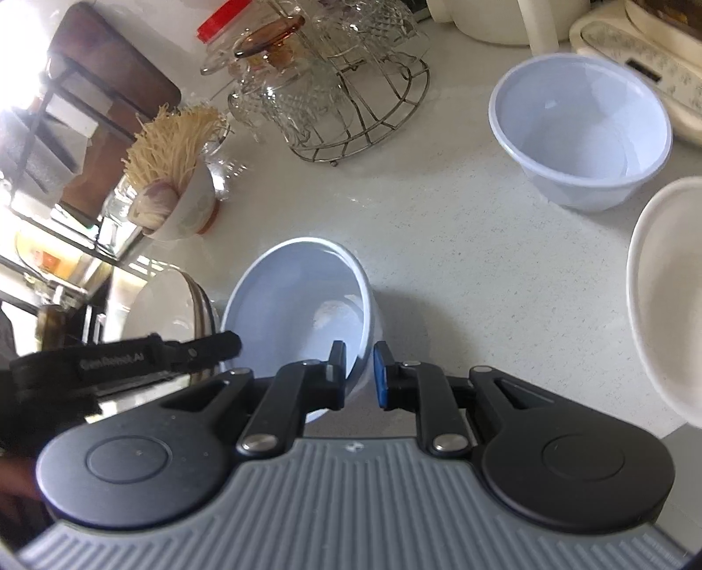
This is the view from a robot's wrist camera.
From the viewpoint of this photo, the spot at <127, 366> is 12 cm away.
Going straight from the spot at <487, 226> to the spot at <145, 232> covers 37 cm.
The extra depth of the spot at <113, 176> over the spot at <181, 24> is 12 cm.
